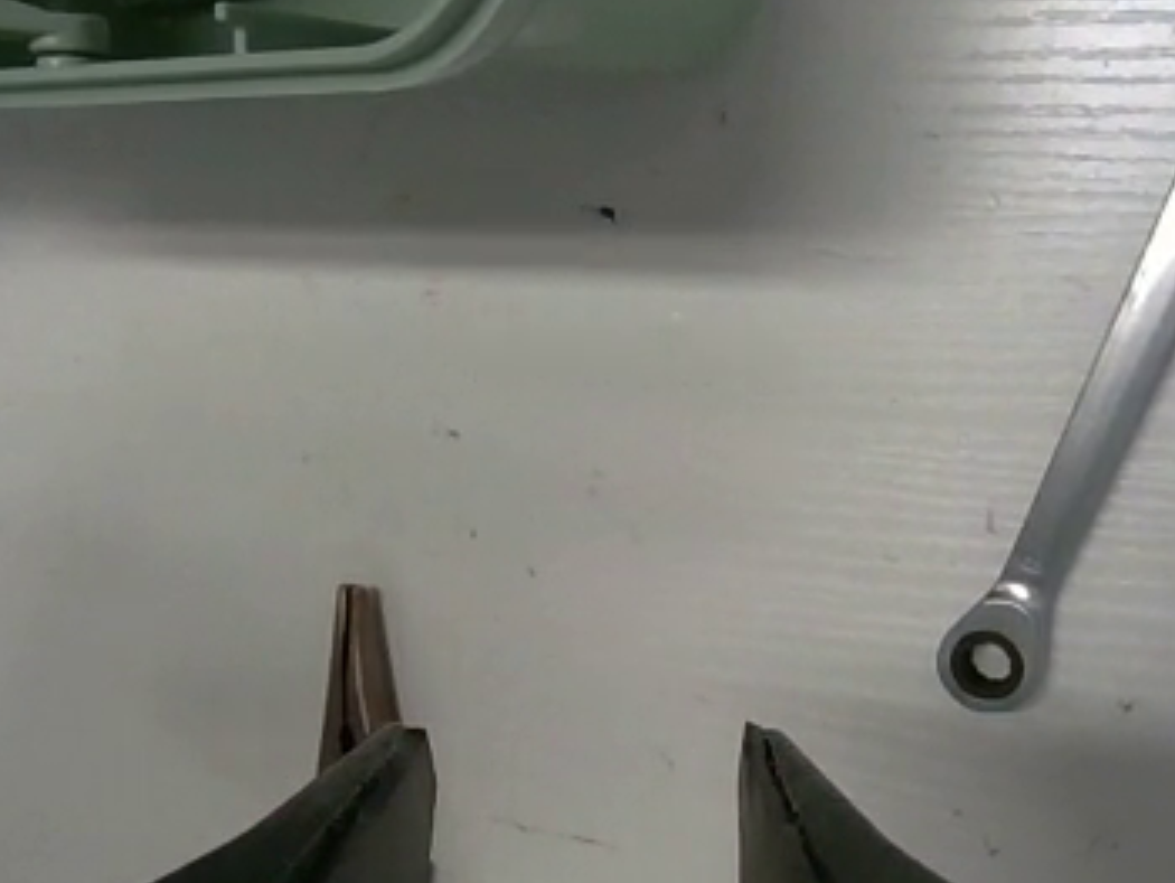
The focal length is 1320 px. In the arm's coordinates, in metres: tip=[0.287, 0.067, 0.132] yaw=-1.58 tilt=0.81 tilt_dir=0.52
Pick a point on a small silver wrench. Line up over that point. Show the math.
Small silver wrench: at (992, 659)
Spot straight below the gripper: (902, 579)
Error right in the image ≈ 0.018 m
Error up in the image ≈ -0.014 m
Image right, in the arm's axes = (cos(yaw), sin(yaw)) = (cos(-1.58), sin(-1.58)) = (-0.009, -1.000)
Image up, in the arm's axes = (-sin(yaw), cos(yaw)) = (1.000, -0.009)
Move = error right × image right + error up × image up = 0.018 × (-0.009, -1.000) + (-0.014) × (1.000, -0.009) = (-0.014, -0.018) m
New position = tip + move = (0.287, 0.067) + (-0.014, -0.018) = (0.273, 0.049) m
Distance to move = √((-0.014)² + (-0.018)²) = 0.023 m
Lined up already (within 0.02 m)? 0.023 ≥ 0.02, so no
